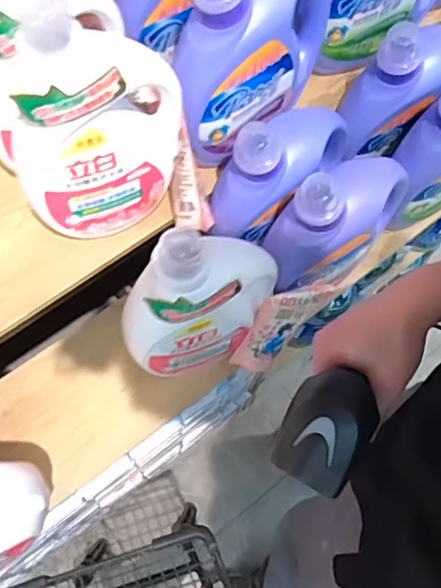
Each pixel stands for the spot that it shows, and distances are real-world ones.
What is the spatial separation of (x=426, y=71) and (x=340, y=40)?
134mm

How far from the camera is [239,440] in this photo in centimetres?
157.5

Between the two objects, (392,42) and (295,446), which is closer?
(295,446)

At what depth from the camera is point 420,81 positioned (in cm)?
80.5

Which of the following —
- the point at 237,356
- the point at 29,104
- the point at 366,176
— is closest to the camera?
the point at 29,104

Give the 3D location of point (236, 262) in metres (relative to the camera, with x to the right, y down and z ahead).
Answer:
(0.019, -0.037, 0.641)

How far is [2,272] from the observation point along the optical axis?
2.441ft

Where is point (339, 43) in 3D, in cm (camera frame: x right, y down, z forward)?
(17.7, -37.2, 85.3)

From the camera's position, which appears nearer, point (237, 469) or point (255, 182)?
point (255, 182)

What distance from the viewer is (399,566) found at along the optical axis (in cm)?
42.7

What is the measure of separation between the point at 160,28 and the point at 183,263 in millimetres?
368

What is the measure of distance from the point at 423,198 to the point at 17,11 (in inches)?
24.03

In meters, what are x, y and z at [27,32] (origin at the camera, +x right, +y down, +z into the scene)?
(-0.173, -0.233, 0.499)

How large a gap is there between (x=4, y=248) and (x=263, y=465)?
1.065 metres

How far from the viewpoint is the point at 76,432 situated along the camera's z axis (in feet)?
2.594

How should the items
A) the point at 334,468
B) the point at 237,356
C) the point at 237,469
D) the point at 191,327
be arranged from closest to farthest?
the point at 334,468 → the point at 191,327 → the point at 237,356 → the point at 237,469

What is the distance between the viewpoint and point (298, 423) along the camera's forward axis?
44.9cm

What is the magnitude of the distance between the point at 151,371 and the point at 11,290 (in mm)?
220

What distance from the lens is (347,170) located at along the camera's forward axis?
711mm

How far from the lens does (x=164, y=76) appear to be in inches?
24.14

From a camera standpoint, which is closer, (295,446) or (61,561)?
(295,446)

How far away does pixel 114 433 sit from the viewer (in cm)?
80.3

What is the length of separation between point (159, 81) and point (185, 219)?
0.191 m
